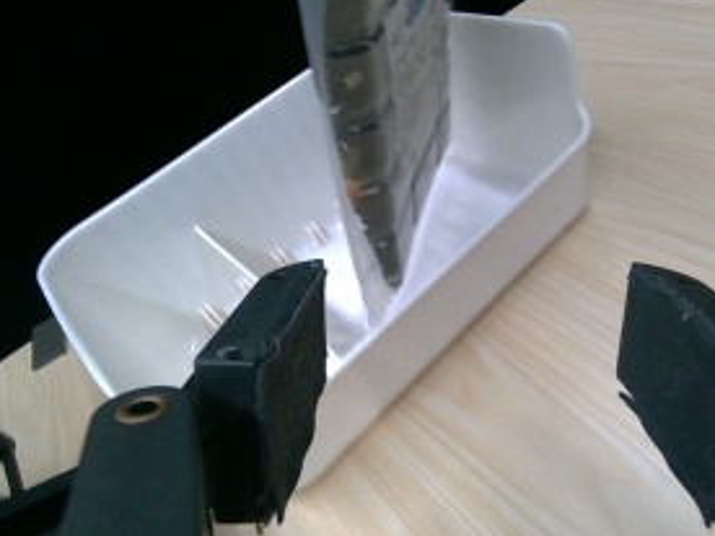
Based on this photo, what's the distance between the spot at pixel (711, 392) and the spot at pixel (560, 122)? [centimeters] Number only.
23.4
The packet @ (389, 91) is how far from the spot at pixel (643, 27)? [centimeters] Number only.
30.5
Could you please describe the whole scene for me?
A white plastic bin sits on a light wood-grain surface, with a clear plastic packet holding small items standing upright in it. Two dark gripper fingers are in the foreground, one in front of the bin and the other at the right edge. The background at the upper left is black.
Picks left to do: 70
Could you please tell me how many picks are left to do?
There are 70 picks left to do.
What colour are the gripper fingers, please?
Black or very dark grey
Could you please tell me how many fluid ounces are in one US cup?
8 US fluid ounces
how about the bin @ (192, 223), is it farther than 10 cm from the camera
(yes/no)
Yes
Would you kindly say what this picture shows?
It shows a robot gripper's view of a white bin with a clear packet standing in it, on a wood-grain surface.
